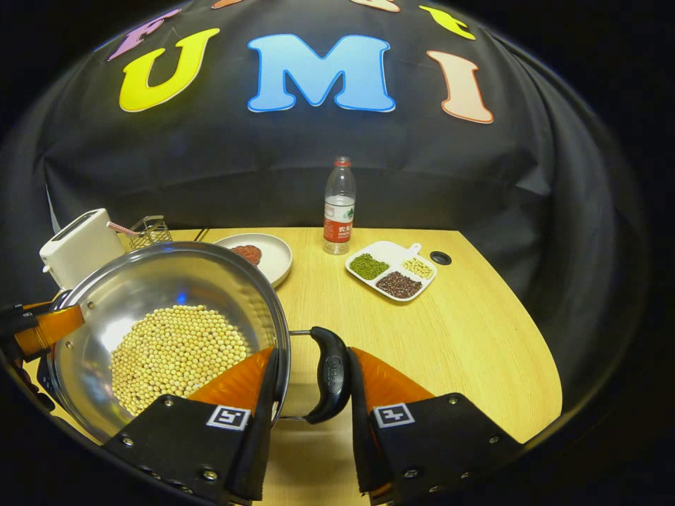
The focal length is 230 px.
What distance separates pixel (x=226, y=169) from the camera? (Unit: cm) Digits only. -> 47.0
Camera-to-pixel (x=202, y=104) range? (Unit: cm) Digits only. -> 35.2
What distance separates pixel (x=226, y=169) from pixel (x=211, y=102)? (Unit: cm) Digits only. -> 21.4
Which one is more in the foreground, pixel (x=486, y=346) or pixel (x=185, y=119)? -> pixel (x=486, y=346)
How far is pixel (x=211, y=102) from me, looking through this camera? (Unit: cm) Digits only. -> 35.6
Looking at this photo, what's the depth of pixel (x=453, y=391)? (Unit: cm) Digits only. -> 22.2
